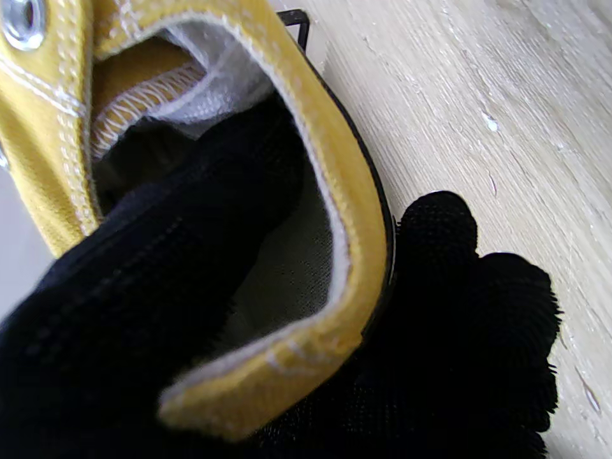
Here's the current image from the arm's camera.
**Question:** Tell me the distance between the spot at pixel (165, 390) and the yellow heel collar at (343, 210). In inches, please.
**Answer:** The distance is about 2 inches.

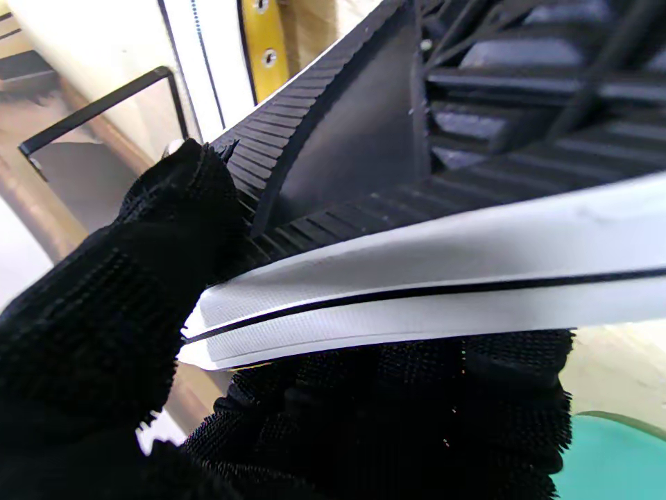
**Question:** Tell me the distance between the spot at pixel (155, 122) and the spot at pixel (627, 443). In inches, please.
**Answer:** The distance is about 21 inches.

